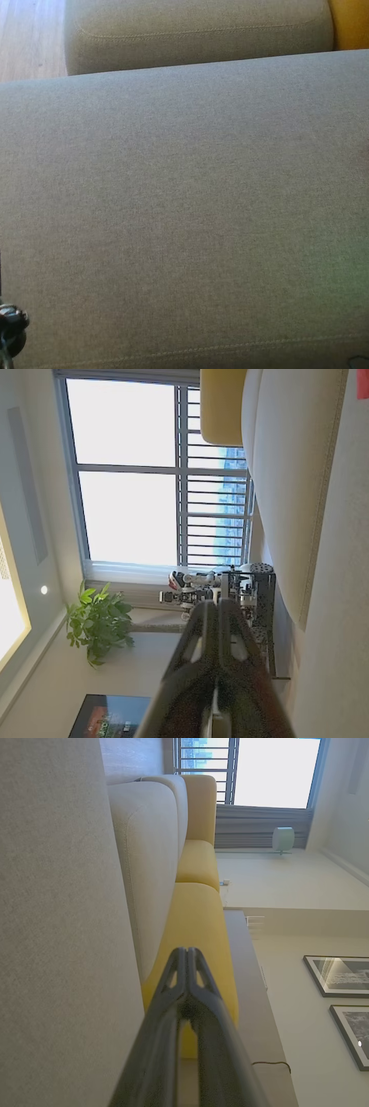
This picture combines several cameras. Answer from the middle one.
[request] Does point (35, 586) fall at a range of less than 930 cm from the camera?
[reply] yes
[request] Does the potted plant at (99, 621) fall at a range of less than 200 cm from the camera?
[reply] no
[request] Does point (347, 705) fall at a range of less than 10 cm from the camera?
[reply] no
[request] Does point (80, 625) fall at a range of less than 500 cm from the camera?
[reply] yes
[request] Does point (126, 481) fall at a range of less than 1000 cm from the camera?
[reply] yes
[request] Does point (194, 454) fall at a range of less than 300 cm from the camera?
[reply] no
